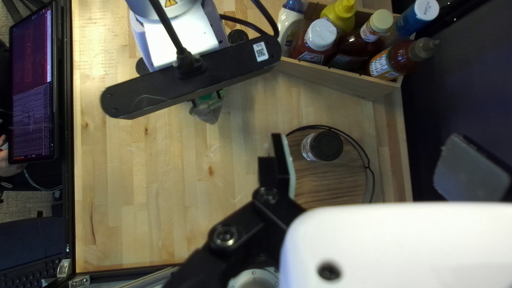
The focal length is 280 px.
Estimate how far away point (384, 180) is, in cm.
64.8
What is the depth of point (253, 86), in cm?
65.6
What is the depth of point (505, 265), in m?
0.064
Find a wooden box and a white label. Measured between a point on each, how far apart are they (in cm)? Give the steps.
Wooden box: pixel (354, 84), depth ≈ 58.9 cm
White label: pixel (308, 57), depth ≈ 57.3 cm
Offset in the image plane ≈ 11.3 cm
Depth offset = 58.9 − 57.3 = 1.6 cm
Straight-line distance = √(offset in the image plane² + depth offset²) = √(11.3² + 1.6²) = 11.4 cm
